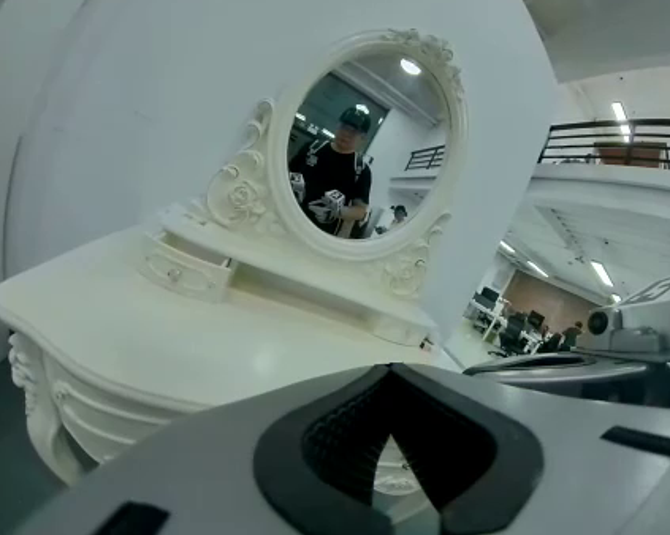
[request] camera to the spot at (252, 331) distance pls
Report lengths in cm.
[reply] The depth is 45 cm.
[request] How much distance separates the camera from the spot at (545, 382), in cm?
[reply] Maybe 8 cm.
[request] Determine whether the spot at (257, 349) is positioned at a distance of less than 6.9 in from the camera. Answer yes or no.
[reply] No
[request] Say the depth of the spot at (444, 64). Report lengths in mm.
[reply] I'd estimate 504 mm.
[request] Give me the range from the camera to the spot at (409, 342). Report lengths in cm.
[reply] Roughly 67 cm from the viewpoint.
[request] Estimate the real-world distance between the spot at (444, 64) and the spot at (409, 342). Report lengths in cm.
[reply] Straight line: 84 cm.
